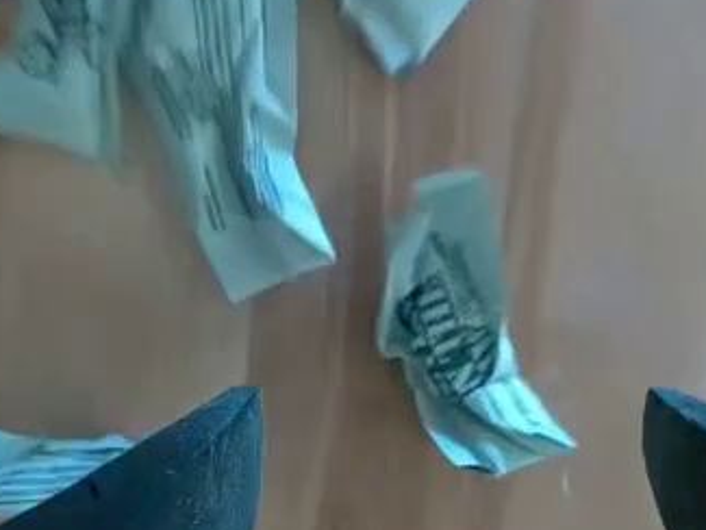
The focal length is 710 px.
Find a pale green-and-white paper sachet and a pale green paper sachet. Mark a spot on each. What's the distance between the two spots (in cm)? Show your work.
Pale green-and-white paper sachet: pixel (40, 96), depth: about 11.3 cm
Pale green paper sachet: pixel (439, 331), depth: about 12.6 cm
Difference in the image plane: about 7.6 cm
Depth difference = 12.6 - 11.3 = 1.3 cm
Straight-line distance = sqrt(difference in the image plane^2 + depth difference^2) = sqrt(7.6^2 + 1.3^2) = 7.7 cm
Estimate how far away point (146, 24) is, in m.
0.115
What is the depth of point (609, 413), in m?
0.138
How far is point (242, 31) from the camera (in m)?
0.116
